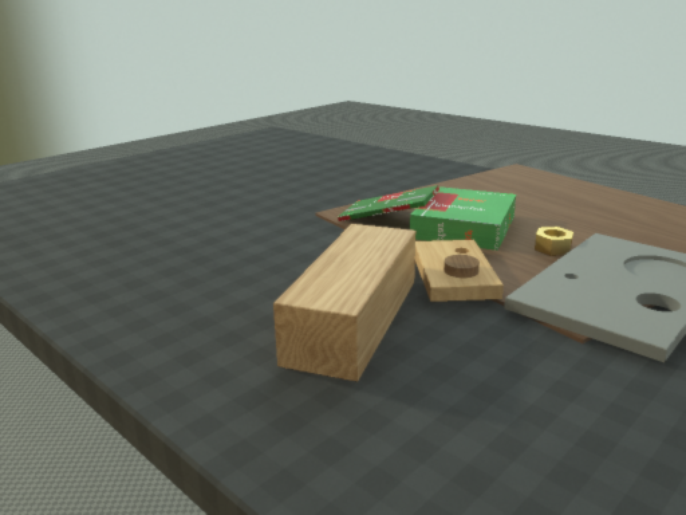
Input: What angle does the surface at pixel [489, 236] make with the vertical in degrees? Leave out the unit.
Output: 0
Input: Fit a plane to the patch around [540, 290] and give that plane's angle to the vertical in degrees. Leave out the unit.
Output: 90
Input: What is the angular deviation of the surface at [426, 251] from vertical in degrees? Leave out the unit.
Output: 89
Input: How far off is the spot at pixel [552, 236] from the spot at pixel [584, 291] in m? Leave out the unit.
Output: 0.083
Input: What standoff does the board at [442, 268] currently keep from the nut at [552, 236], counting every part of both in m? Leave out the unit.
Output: 0.048
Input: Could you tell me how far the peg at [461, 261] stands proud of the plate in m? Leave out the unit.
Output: 0.007
